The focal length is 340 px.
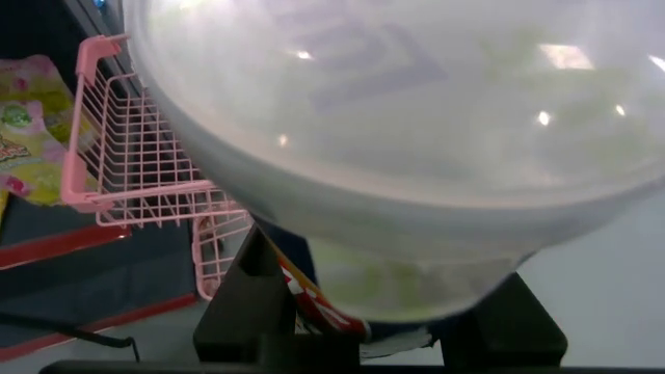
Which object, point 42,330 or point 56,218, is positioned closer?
point 56,218

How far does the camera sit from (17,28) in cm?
51.3

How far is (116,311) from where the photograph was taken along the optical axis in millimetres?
919

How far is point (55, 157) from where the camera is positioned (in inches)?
21.47

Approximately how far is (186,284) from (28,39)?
26.02 inches

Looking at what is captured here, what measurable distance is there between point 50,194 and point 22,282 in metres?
0.54

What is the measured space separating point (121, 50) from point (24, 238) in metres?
0.37

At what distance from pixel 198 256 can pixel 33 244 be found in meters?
0.42

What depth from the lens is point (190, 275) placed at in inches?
37.96

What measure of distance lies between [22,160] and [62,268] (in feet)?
1.81

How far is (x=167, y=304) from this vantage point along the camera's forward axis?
95.1cm

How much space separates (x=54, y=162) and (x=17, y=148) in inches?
1.90

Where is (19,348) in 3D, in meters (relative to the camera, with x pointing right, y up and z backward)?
(-0.794, -0.412, -0.886)

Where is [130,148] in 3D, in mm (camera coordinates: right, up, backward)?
(-335, 69, -578)

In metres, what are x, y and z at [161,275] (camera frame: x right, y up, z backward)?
(-0.468, -0.245, -0.959)

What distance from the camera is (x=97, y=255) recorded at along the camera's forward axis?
0.97 m

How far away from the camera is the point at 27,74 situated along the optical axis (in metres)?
0.54

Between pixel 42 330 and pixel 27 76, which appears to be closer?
pixel 27 76

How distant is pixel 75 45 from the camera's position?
1.816ft

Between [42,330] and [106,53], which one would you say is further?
[42,330]

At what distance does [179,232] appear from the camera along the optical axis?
1.01m
